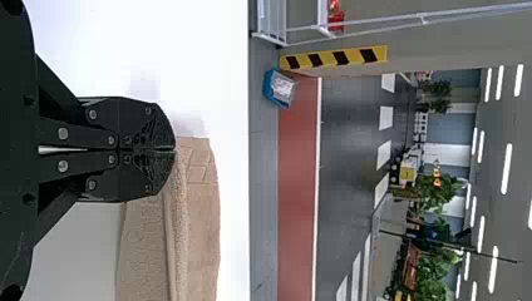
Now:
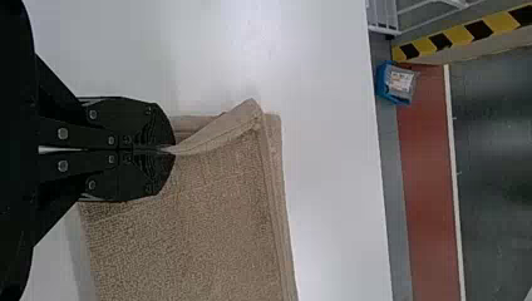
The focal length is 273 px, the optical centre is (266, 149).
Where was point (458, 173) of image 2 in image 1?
[320, 167]
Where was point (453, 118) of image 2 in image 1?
[321, 122]
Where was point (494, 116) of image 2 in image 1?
[350, 123]
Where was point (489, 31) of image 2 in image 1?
[347, 61]
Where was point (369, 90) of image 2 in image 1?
[244, 113]
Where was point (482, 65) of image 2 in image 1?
[345, 82]
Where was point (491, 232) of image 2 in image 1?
[338, 213]
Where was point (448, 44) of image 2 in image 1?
[320, 64]
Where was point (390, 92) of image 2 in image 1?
[274, 95]
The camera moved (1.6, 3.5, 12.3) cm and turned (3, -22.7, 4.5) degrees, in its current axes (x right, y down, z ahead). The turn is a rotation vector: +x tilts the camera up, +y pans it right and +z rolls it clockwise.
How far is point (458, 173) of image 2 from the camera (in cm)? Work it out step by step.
Match in image 1: (320, 167)
Lens distortion: small
Corrected for the turn = (320, 167) rotated by (-3, 22.7, -4.5) degrees = (452, 176)
Parallax in x = 452 - 458 = -6 px, too small to triangulate
Depth by eye ≈ 254.2 cm
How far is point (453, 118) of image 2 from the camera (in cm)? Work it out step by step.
Match in image 1: (321, 122)
Lens distortion: small
Corrected for the turn = (321, 122) rotated by (-3, 22.7, -4.5) degrees = (448, 123)
Parallax in x = 448 - 453 = -5 px, too small to triangulate
Depth by eye ≈ 248.3 cm
